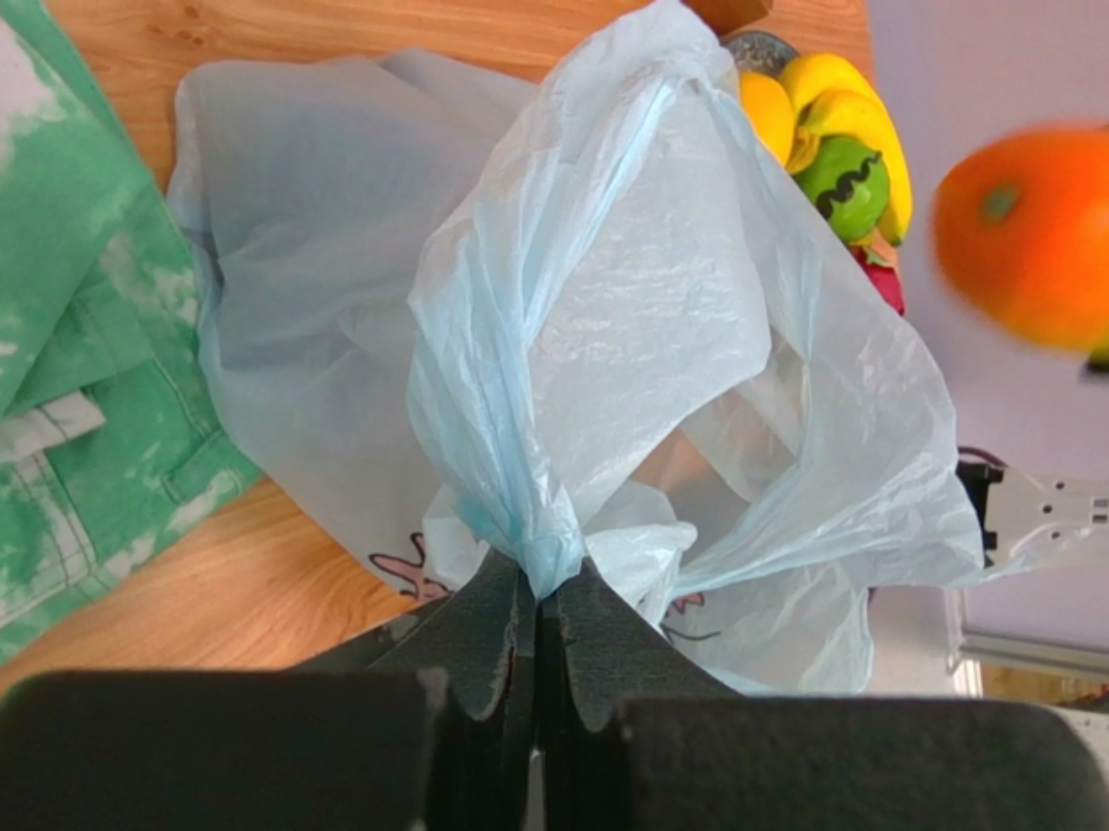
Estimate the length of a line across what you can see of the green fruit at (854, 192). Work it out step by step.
Actual size ≈ 6.6 cm
Opposite edges: (813, 160), (881, 212)
Size in pixels = √((881 − 813)² + (212 − 160)²) = 86 px
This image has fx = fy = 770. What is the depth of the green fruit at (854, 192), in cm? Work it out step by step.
Distance = focal length × actual size / size in pixels = 770 × 6.6 / 86 = 59.1 cm
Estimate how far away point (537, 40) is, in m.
0.447
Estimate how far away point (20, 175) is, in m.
0.237
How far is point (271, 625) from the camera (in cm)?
33.4
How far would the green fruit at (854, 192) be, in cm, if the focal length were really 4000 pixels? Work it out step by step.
Distance = focal length × actual size / size in pixels = 4000 × 6.6 / 86 = 307.0 cm
